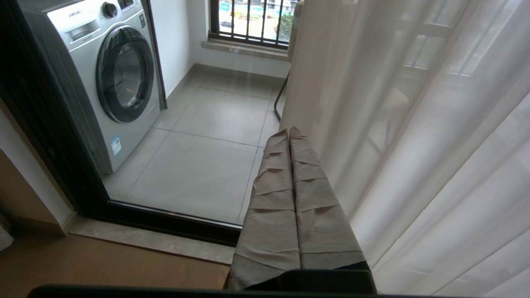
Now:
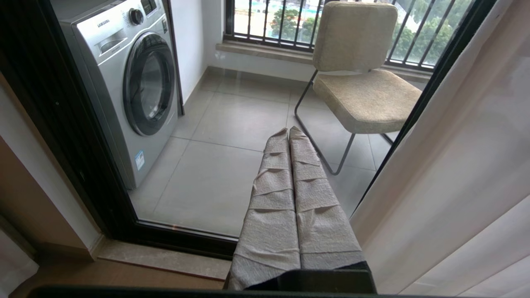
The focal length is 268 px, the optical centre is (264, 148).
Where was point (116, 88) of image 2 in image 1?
[88, 74]
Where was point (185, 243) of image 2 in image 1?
[153, 222]
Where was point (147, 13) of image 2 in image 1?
[123, 7]
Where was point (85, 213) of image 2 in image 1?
[57, 189]
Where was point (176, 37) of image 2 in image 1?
[156, 33]
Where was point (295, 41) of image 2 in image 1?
[278, 40]
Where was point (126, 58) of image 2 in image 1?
[98, 48]
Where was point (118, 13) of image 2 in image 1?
[90, 6]
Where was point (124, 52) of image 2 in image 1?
[96, 42]
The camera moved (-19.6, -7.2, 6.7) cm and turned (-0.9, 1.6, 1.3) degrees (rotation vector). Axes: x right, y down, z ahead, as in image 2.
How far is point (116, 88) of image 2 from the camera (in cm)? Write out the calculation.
In image 1: (88, 74)
Lens distortion: small
With the camera's turn undone = (88, 74) rotated by (0.9, -1.6, -1.3) degrees = (75, 72)
Parallax in x = 75 - 116 = -41 px
Pixels from centre = 75 - 264 = -189 px
Depth = (focal length * move right - pixels from centre * move ahead) / parallax = (268 * (-19.6) - (-189) * 6.7) / (-41) = (-5252.8 - (-1266.3)) / (-41) = -3986.5 / (-41) = 97.2 cm
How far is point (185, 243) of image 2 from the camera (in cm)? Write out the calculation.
In image 1: (153, 222)
Lens distortion: small
With the camera's turn undone = (153, 222) rotated by (0.9, -1.6, -1.3) degrees = (146, 221)
Parallax in x = 146 - 185 = -39 px
Pixels from centre = 146 - 264 = -118 px
Depth = (focal length * move right - pixels from centre * move ahead) / parallax = (268 * (-19.6) - (-118) * 6.7) / (-39) = (-5252.8 - (-790.6)) / (-39) = -4462.2 / (-39) = 114.4 cm
